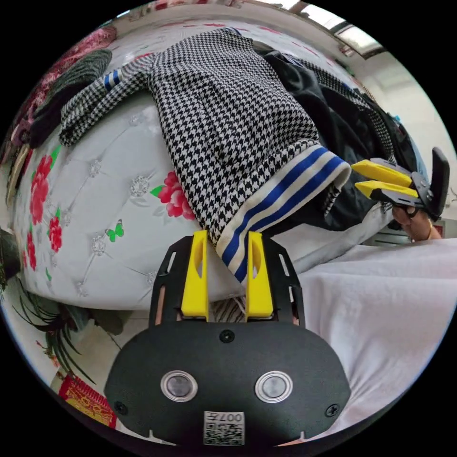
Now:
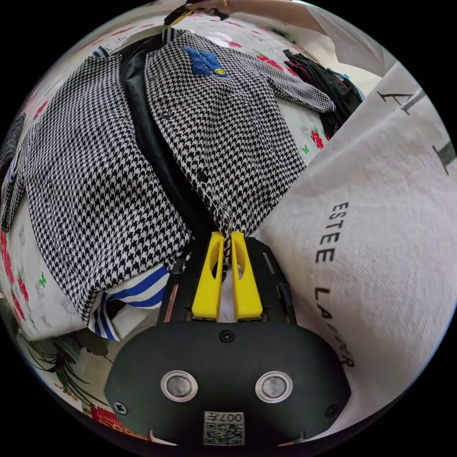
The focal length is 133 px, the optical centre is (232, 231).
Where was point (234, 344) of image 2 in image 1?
on the gripper
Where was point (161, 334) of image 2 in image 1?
on the gripper
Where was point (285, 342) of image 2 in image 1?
on the gripper
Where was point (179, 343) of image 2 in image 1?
on the gripper
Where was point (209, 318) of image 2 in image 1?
on the gripper
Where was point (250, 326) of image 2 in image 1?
on the gripper
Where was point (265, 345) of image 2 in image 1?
on the gripper
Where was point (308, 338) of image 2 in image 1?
on the gripper
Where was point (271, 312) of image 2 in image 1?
on the gripper
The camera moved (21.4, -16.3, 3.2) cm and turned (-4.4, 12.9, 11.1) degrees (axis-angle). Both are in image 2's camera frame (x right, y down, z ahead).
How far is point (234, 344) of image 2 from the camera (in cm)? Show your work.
In image 1: it moves with the camera, so can't triangulate
Estimated depth ≈ 4.3 cm
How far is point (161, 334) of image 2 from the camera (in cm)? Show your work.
In image 1: it moves with the camera, so can't triangulate
Estimated depth ≈ 4.3 cm
